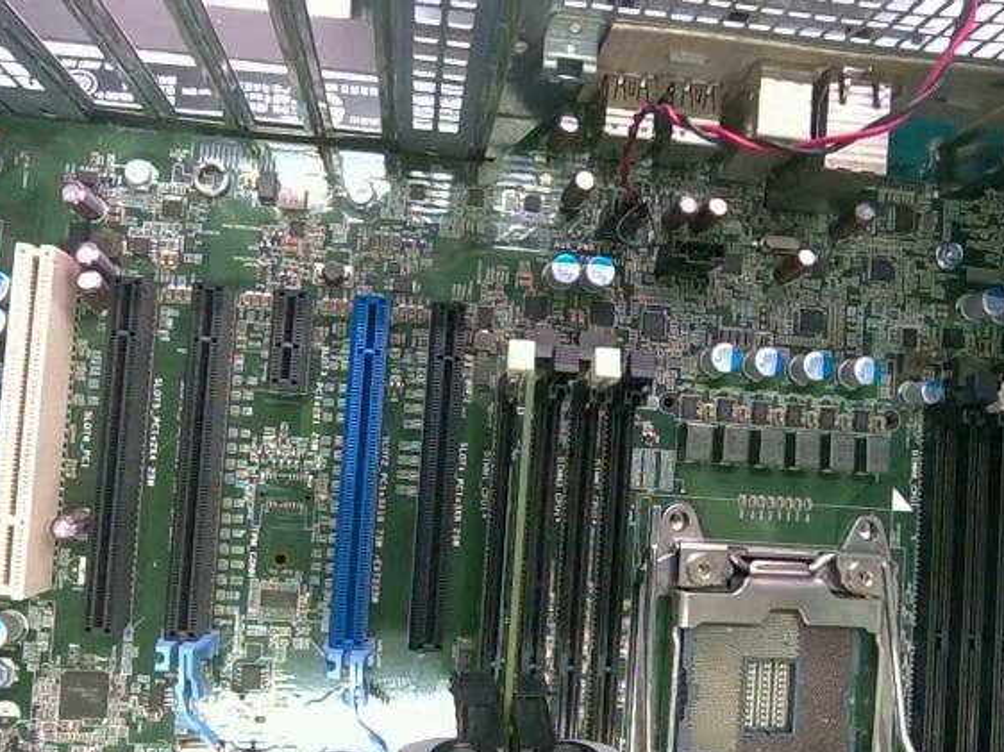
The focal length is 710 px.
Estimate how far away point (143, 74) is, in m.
0.164
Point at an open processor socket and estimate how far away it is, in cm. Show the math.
Location: (774, 670)
Edge pixels: (633, 656), (899, 674)
Size in the image = √((899 − 633)² + (674 − 656)²) = 267 px
Real size ≈ 7.6 cm
Depth = focal length × real size ÷ size in the image = 710 × 7.6 ÷ 267 = 20.2 cm
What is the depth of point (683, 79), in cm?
18.0
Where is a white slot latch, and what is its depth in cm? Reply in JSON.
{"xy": [517, 356], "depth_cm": 17.6}
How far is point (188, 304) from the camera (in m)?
0.187
